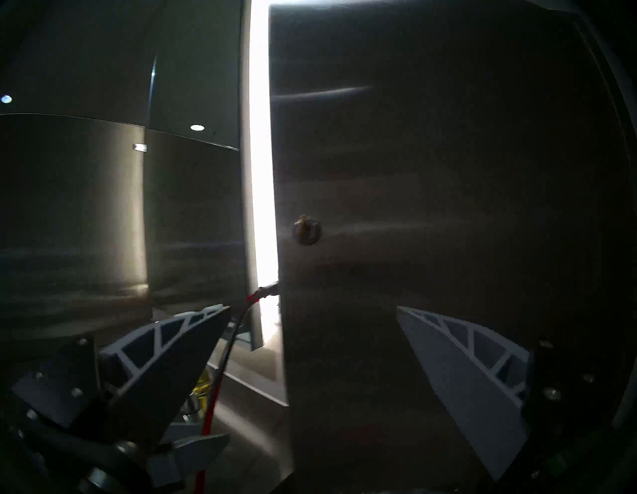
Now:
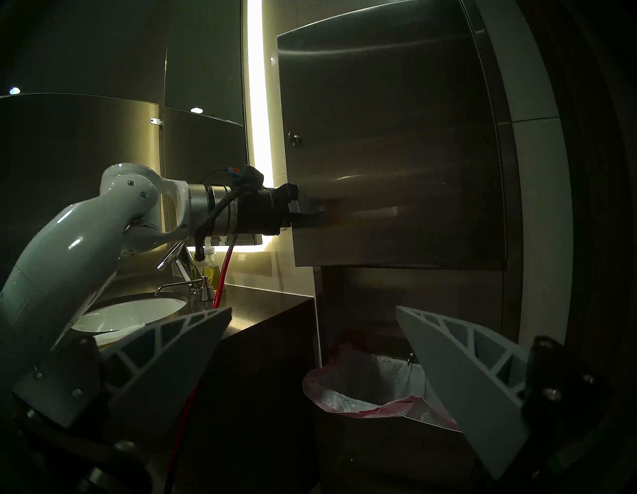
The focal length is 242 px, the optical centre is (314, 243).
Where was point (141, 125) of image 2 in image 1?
[123, 152]
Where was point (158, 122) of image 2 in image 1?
[143, 148]
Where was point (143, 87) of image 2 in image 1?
[128, 105]
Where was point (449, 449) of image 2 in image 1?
out of view
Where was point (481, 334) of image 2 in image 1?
on the gripper
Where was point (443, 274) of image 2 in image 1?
hidden
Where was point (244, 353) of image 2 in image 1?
out of view
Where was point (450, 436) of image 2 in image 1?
out of view
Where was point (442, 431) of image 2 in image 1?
out of view
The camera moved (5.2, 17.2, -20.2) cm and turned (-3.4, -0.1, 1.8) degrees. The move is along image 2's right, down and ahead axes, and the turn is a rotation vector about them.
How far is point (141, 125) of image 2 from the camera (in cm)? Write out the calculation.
Same point in image 1: (123, 152)
Lens distortion: too large to triangulate
Estimated depth ≈ 106.4 cm
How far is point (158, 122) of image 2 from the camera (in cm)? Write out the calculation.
Same point in image 1: (143, 148)
Lens distortion: too large to triangulate
Estimated depth ≈ 112.3 cm
